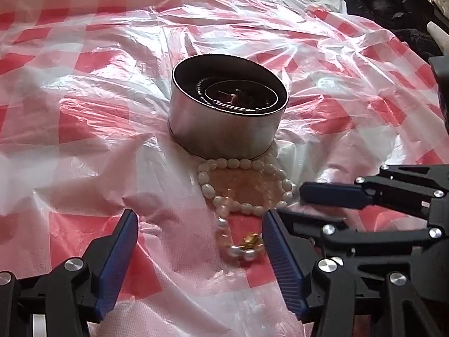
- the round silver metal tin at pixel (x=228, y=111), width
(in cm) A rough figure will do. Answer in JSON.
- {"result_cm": 9}
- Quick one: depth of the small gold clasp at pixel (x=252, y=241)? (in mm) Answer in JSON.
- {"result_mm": 150}
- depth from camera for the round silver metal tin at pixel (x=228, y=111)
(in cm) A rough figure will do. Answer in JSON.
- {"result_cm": 17}
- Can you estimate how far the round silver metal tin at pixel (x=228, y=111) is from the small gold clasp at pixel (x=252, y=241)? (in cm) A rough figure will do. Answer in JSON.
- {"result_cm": 9}
